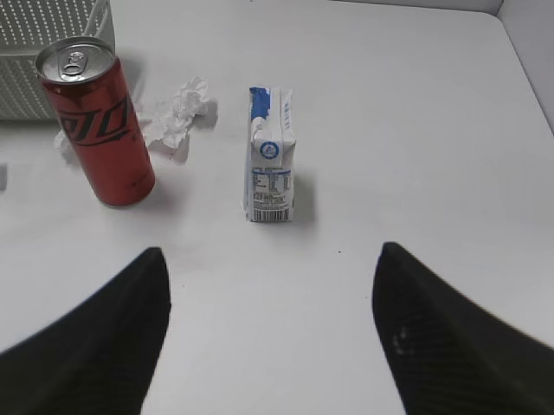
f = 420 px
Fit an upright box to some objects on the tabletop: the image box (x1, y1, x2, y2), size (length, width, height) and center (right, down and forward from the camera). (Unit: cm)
white blue carton: [243, 87, 296, 222]; [6.4, 4.2, 10.3]; [-0.8, -3.9, 36.2] cm

